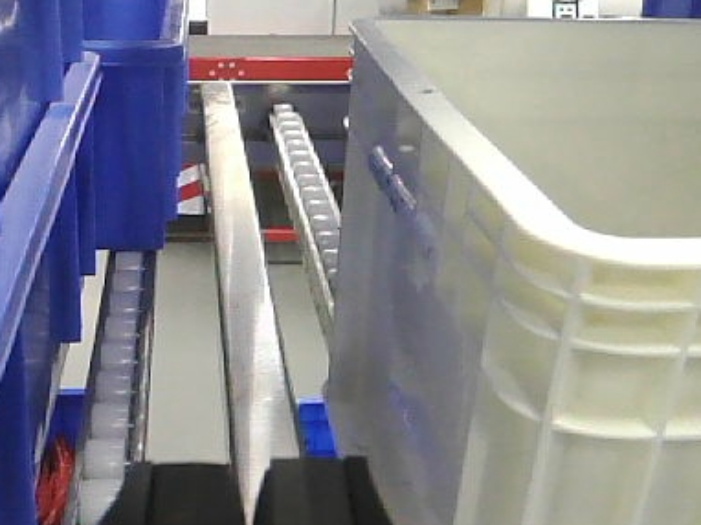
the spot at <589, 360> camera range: 23.7 centimetres
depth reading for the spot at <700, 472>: 25.7 centimetres
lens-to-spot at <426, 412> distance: 32.6 centimetres
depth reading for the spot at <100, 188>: 67.4 centimetres
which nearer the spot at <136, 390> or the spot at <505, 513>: the spot at <505, 513>
